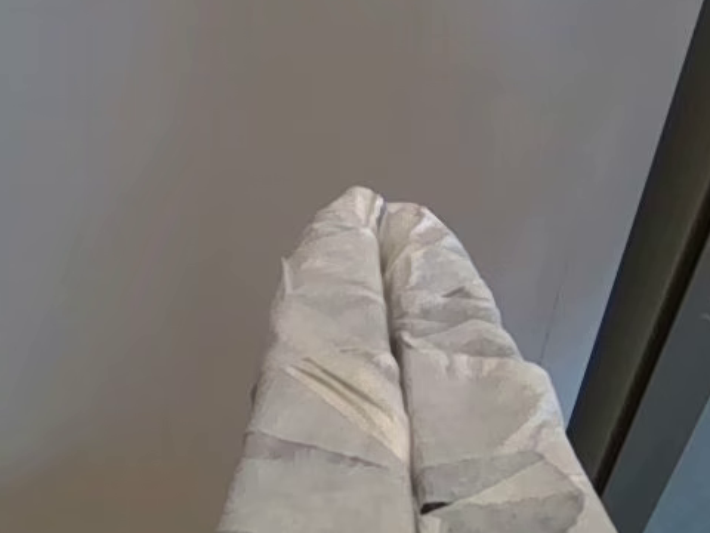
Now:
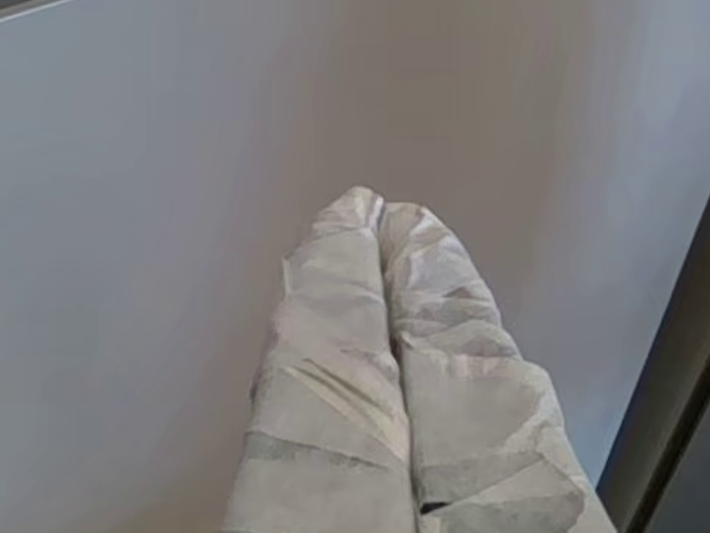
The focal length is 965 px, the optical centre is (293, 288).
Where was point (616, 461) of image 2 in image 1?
[605, 344]
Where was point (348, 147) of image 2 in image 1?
out of view
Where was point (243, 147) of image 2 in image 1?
out of view
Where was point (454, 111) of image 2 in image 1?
out of view
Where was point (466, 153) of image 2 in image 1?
out of view
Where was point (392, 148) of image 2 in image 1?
out of view
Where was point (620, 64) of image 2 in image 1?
out of view
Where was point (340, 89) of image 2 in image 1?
out of view
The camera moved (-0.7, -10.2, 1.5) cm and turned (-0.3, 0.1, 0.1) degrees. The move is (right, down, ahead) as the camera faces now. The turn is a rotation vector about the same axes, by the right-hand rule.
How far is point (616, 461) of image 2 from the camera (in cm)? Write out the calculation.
Same point in image 1: (605, 344)
Lens distortion: small
Corrected for the turn = (605, 344) rotated by (0.3, -0.1, -0.1) degrees = (603, 338)
Parallax in y = 338 − 461 = -123 px
Pixels from centre = 338 − 288 = 50 px
Depth = (focal length × move down − pixels from centre × move ahead) / parallax = (965 × (-10.2) − 50 × 1.5) / (-123) = (-9843 − 75) / (-123) = -9918 / (-123) = 80.6 cm
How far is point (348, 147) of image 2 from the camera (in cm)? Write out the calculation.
Same point in image 1: out of view, so can't triangulate
Depth by eye ≈ 34.3 cm
